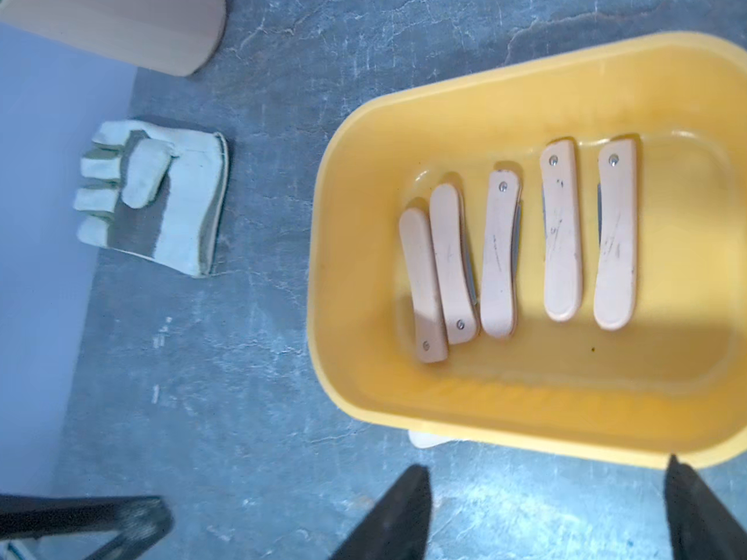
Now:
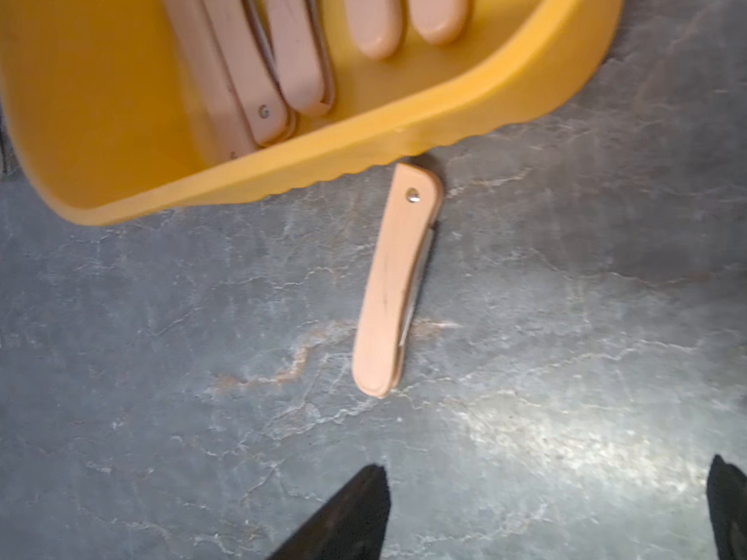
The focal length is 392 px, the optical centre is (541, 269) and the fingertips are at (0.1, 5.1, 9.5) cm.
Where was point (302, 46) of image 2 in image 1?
[503, 295]
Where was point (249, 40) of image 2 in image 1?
[461, 275]
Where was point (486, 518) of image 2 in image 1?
out of view
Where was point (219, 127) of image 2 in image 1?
[419, 321]
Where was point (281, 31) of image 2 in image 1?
[488, 279]
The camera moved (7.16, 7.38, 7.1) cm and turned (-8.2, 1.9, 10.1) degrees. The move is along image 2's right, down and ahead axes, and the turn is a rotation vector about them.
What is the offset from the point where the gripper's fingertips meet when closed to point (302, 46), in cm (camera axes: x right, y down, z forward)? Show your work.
Match in image 1: (503, 295)
Lens distortion: small, but non-square pixels can throw off triangulation
Depth by eye ≈ 16.8 cm
Right of the camera ≈ -10.3 cm
Down from the camera ≈ -8.9 cm
Offset = (right, down, depth) - fingertips = (-10.3, -8.9, 16.8) - (0.1, 5.1, 9.5) = (-10.4, -14.0, 7.3) cm
Between the fingers? no
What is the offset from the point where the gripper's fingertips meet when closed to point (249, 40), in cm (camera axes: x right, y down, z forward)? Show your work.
Match in image 1: (461, 275)
Lens distortion: small
Corrected for the turn = (461, 275) rotated by (8.2, -1.9, -10.1) degrees = (444, 234)
Shift in x = 444 - 249 = 195 px
Pixels from centre = 444 - 541 = -97 px
Depth = (focal length * move right - pixels from centre * move ahead) / shift = (392 * 7.16 - (-97) * 7.1) / 195 = (2806.72 - (-688.7)) / 195 = 3495.42 / 195 = 17.9 cm
Right of the camera ≈ -13.4 cm
Down from the camera ≈ -9.8 cm
Offset = (right, down, depth) - fingertips = (-13.4, -9.8, 17.9) - (0.1, 5.1, 9.5) = (-13.5, -14.9, 8.4) cm
Between the fingers? no
